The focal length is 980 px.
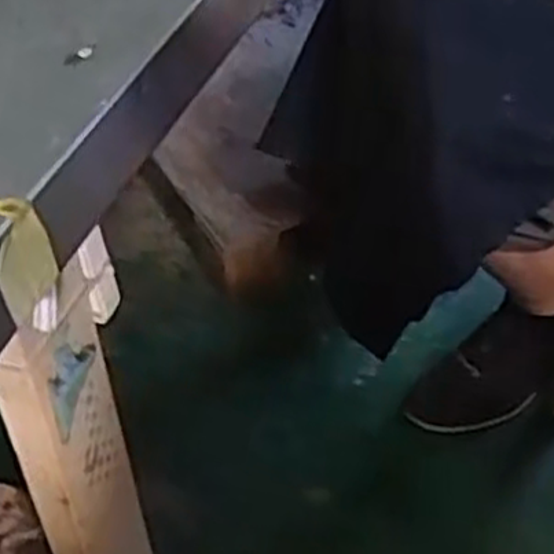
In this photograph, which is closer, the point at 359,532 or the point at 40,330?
the point at 40,330

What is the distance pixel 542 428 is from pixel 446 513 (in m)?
0.167

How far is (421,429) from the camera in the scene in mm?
1241

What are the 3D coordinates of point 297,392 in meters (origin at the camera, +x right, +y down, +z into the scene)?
(0.026, 0.150, 1.295)

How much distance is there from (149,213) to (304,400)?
18.81 inches

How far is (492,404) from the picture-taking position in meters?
1.230

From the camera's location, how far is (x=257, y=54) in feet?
5.669

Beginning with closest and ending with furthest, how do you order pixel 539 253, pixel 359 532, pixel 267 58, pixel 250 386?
pixel 539 253 → pixel 359 532 → pixel 250 386 → pixel 267 58

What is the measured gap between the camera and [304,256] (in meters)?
1.412

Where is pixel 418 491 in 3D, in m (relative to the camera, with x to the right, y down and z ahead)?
(0.165, 0.251, 1.188)

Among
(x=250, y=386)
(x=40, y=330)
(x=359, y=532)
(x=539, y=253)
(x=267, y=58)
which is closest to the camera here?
(x=40, y=330)

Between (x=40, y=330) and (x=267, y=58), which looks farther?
(x=267, y=58)

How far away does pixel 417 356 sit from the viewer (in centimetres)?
130.4

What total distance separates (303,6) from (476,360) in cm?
89.1

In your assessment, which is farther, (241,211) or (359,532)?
(241,211)

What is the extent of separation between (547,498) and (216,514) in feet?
1.257

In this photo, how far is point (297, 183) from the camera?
145.0cm

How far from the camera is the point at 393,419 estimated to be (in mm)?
1258

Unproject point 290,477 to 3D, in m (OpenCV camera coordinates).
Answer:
(0.015, 0.240, 1.200)

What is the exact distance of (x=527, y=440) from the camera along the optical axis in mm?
1222

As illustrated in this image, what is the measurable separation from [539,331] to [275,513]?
375mm

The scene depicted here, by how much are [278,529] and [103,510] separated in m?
0.282

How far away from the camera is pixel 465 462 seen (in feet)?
3.977
